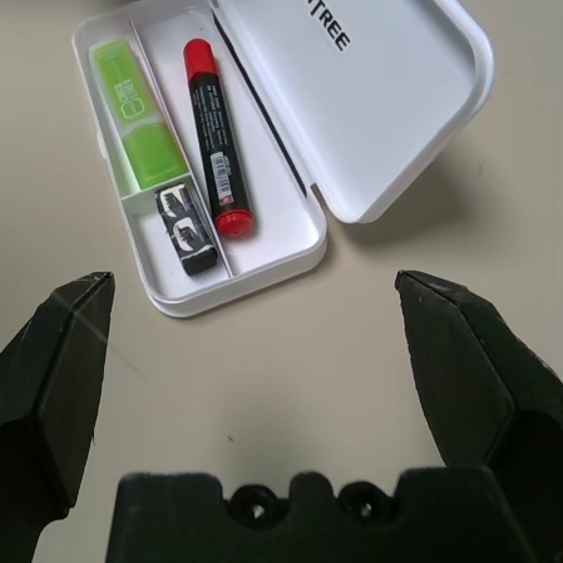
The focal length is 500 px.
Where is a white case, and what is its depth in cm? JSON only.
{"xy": [271, 252], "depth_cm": 22.6}
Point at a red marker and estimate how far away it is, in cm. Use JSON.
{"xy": [220, 149], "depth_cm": 23.9}
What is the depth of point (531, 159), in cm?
23.3
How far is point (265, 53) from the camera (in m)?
0.261
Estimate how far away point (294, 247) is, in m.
0.225
